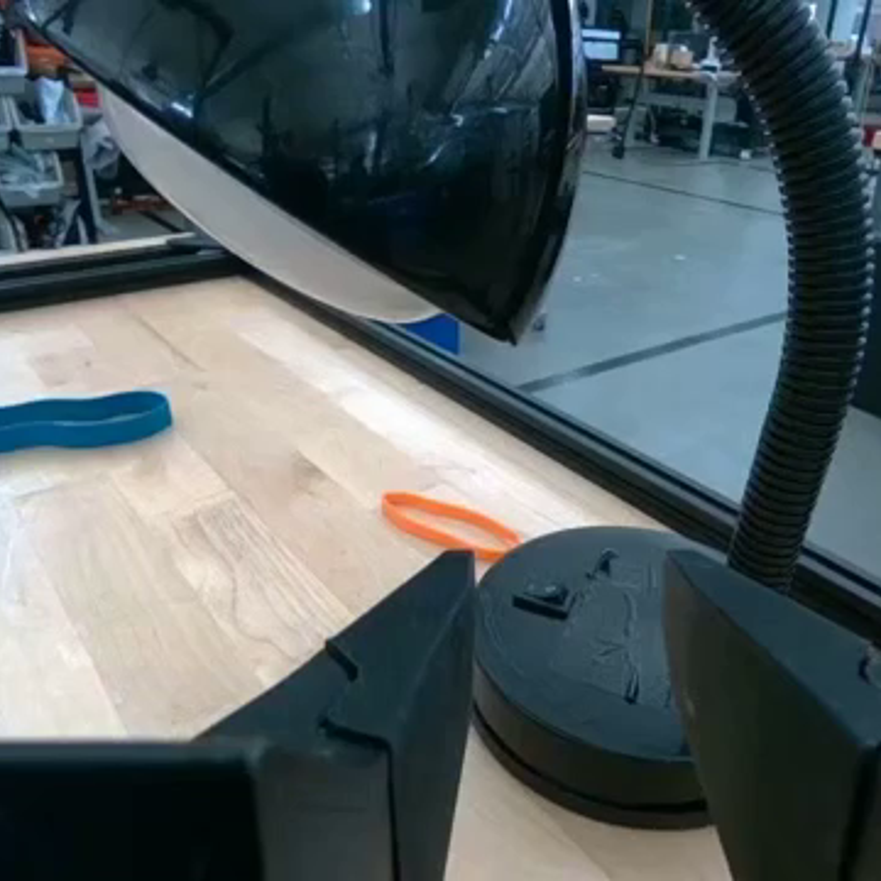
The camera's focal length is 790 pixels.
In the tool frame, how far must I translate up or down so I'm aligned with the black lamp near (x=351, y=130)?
Up 0.059 metres.
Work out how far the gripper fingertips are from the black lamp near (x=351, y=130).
Approx. 0.098 metres.
